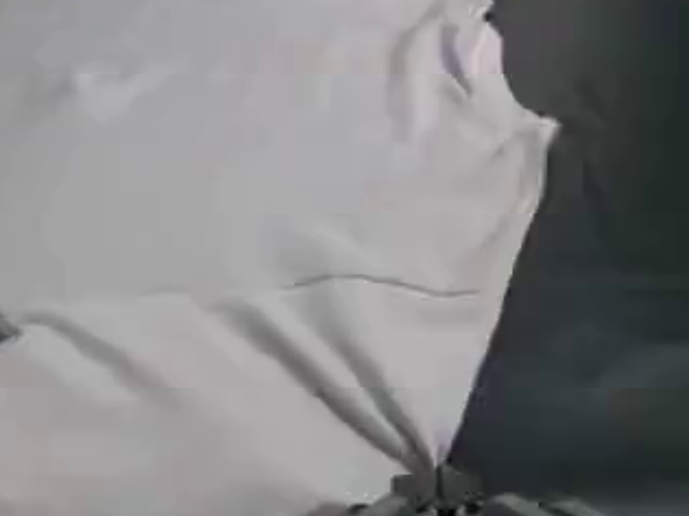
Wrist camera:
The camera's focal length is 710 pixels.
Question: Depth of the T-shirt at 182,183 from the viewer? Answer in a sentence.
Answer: The camera is separated from the T-shirt at 182,183 by 390 millimeters.

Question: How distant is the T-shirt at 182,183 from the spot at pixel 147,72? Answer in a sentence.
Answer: From the spot at pixel 147,72 to the T-shirt at 182,183 it is 144 millimeters.

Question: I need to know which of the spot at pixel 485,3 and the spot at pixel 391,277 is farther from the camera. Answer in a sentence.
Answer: Comparing the spot at pixel 391,277 and the spot at pixel 485,3, the more distant object is the spot at pixel 485,3.

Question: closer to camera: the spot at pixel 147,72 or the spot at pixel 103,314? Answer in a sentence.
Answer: In the comparison between the spot at pixel 147,72 and the spot at pixel 103,314, the closer to the camera is the spot at pixel 103,314.

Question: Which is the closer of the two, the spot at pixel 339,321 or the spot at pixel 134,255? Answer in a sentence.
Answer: Looking at the spot at pixel 339,321 and the spot at pixel 134,255, the camera sits closer to the spot at pixel 339,321.

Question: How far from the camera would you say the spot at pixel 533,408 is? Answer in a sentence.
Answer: In this image, the depth of the spot at pixel 533,408 is roughly 260 millimeters.

